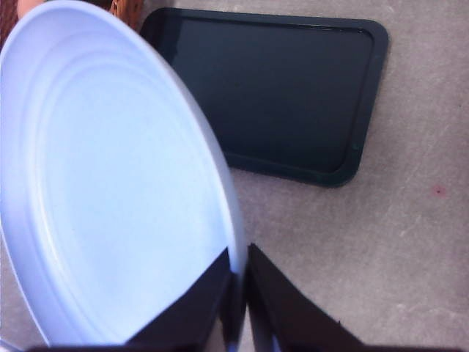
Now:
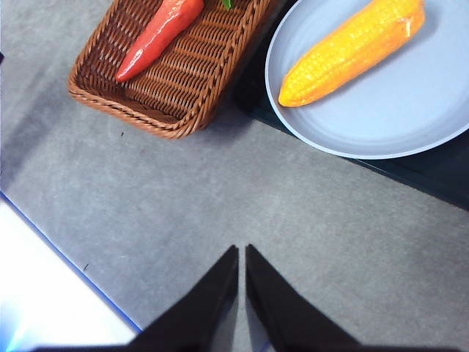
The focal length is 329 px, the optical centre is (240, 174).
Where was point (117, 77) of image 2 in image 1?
out of view
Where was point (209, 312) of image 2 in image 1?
on the gripper
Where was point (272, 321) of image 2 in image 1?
on the gripper
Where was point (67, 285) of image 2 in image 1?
out of view
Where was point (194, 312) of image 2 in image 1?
on the gripper
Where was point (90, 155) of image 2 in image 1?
out of view
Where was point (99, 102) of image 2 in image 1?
out of view
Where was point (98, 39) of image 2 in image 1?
out of view
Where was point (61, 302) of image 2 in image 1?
out of view
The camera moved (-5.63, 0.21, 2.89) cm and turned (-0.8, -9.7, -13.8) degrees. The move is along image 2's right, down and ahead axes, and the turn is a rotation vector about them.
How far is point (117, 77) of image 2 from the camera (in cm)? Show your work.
Same point in image 1: out of view, so can't triangulate
Depth by eye ≈ 38.6 cm
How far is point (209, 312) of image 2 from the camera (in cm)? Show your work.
Same point in image 1: it moves with the camera, so can't triangulate
Depth by eye ≈ 7.6 cm
